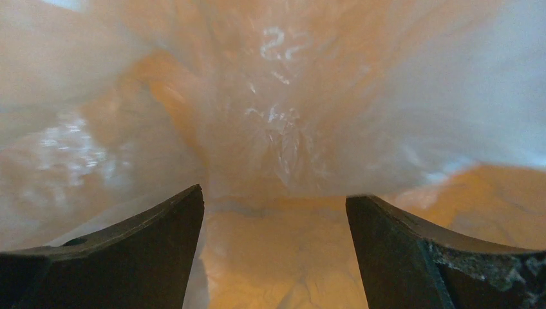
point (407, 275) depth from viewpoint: 80 millimeters.
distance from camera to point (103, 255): 64 millimeters.
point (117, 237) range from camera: 79 millimeters.
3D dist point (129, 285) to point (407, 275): 78 millimeters.
